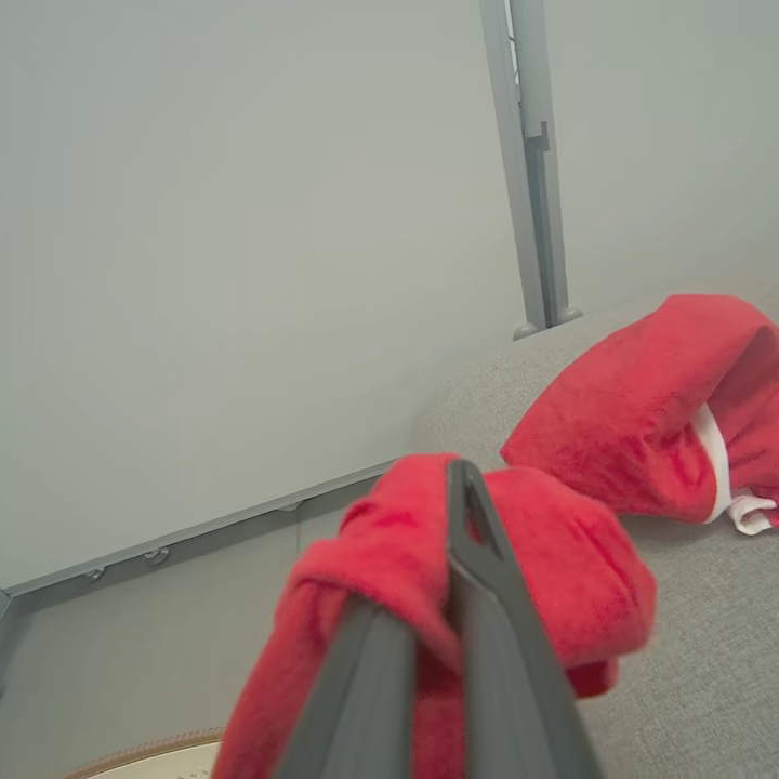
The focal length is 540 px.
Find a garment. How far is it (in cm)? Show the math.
Position in the image: (691, 423)
Opposite edges: (668, 516), (704, 295)
Size in pixels = sqrt((704 - 668)**2 + (516 - 295)**2) = 224 px
Real size ~ 11.1 cm
Distance from the camera = focal length * real size / size in pixels = 540 * 11.1 / 224 = 26.8 cm
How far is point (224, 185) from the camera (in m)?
0.617
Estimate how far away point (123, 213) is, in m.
0.604
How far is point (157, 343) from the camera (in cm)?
68.6
